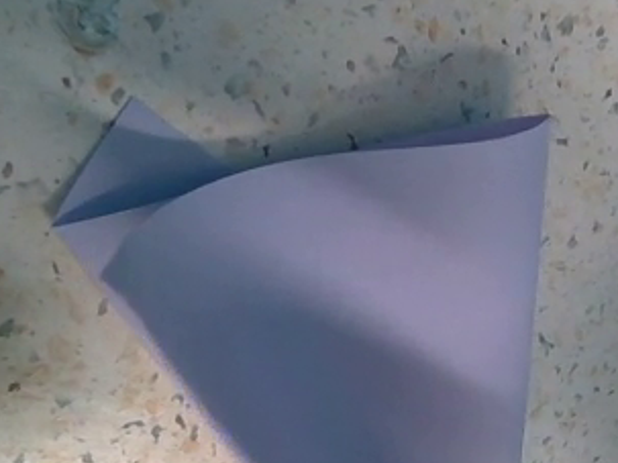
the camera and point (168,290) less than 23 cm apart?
yes
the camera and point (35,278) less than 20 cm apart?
yes
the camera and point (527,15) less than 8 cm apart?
no
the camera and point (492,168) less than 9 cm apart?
no
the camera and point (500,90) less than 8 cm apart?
no
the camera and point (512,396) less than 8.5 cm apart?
no
